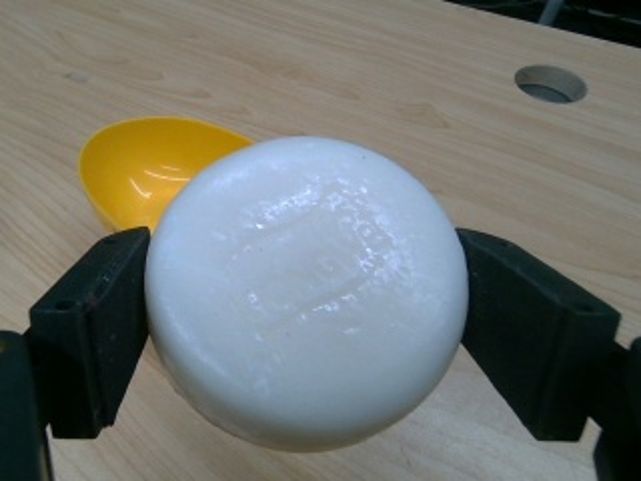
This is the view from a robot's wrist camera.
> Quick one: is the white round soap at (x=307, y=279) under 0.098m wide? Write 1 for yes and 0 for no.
1
